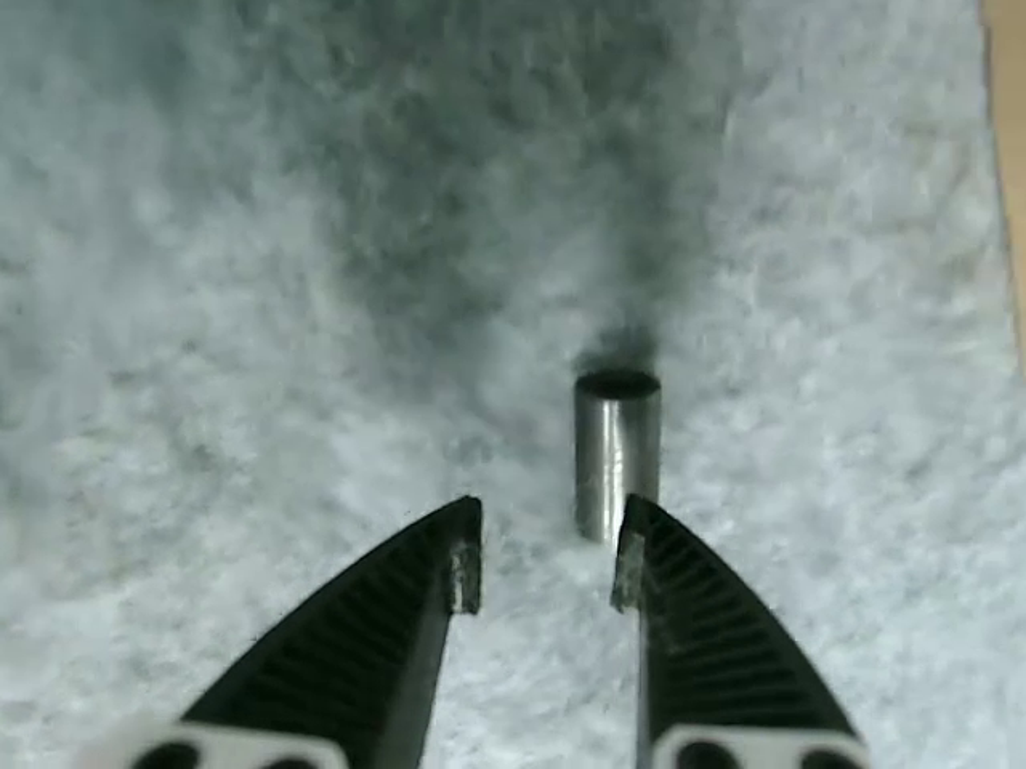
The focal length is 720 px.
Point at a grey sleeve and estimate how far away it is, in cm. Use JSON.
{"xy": [616, 454], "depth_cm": 14.4}
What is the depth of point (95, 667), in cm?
14.1
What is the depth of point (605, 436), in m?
0.143
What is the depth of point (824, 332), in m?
0.164
